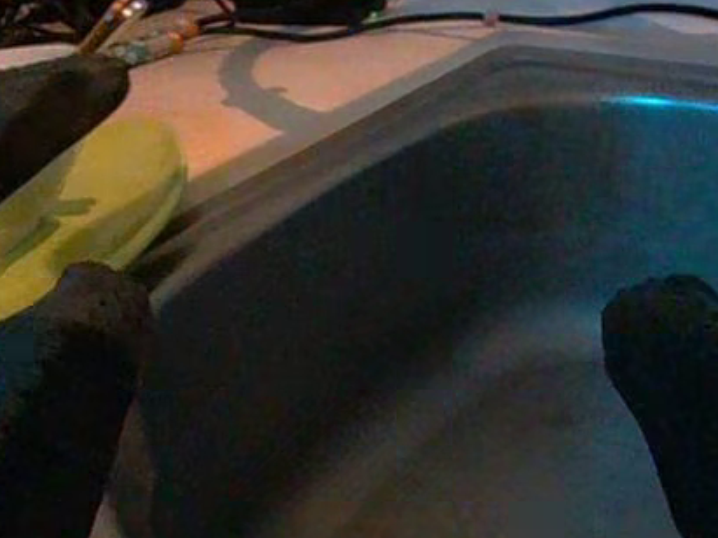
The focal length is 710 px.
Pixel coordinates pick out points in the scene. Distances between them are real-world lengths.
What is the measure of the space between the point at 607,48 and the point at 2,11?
1.595 ft

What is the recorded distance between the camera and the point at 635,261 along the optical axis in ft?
1.333

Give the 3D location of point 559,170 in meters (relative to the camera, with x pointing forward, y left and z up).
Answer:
(0.398, -0.113, 0.056)

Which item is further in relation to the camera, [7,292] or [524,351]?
[524,351]

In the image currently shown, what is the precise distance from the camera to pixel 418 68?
1.471ft

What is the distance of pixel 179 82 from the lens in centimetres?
49.8

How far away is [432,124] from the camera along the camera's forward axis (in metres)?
0.382

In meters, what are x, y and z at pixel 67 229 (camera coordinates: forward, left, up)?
(0.292, 0.124, 0.017)

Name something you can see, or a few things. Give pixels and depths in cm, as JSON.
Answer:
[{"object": "plate", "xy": [7, 250], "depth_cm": 27.5}]

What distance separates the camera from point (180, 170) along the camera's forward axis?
31.8 centimetres

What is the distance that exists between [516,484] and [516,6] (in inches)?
12.72

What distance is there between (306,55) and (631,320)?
445 millimetres

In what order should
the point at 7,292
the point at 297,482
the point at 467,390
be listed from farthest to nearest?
the point at 467,390, the point at 297,482, the point at 7,292

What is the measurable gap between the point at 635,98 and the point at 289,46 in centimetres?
26.8

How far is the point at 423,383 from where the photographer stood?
412 millimetres

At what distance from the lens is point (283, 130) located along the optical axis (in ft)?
1.289

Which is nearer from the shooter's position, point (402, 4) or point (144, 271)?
point (144, 271)

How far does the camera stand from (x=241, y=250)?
0.303 metres
